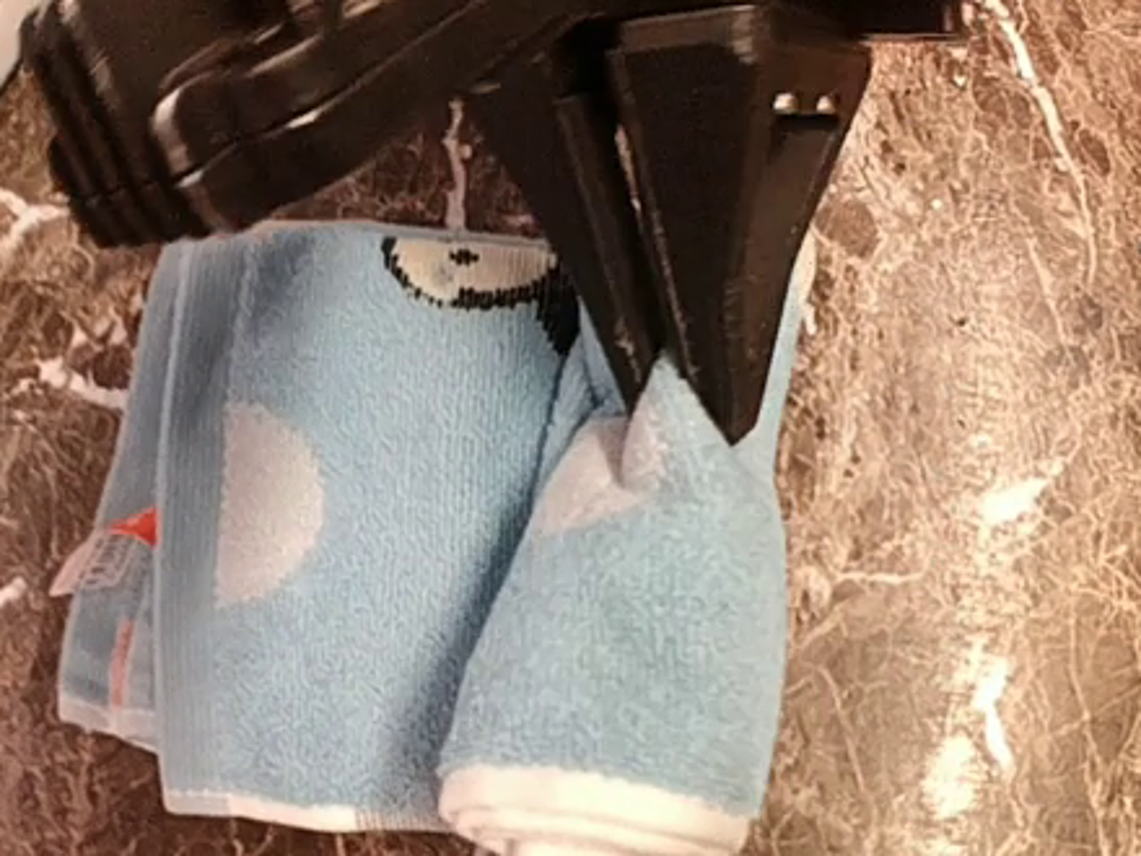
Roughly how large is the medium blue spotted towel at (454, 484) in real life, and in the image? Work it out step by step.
Physical size ≈ 12.6 cm
Edges: (384, 829), (504, 242)
Apparent size = sqrt((504 - 384)^2 + (829 - 242)^2) = 599 px
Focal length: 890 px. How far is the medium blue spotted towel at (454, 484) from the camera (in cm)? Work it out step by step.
Distance from the camera = focal length * physical size / apparent size = 890 * 12.6 / 599 = 18.7 cm
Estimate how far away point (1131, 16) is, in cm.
23.8
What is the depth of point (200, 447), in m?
0.176
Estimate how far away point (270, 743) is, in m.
0.167
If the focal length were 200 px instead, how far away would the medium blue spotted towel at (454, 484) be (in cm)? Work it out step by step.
Distance from the camera = focal length * physical size / apparent size = 200 * 12.6 / 599 = 4.2 cm
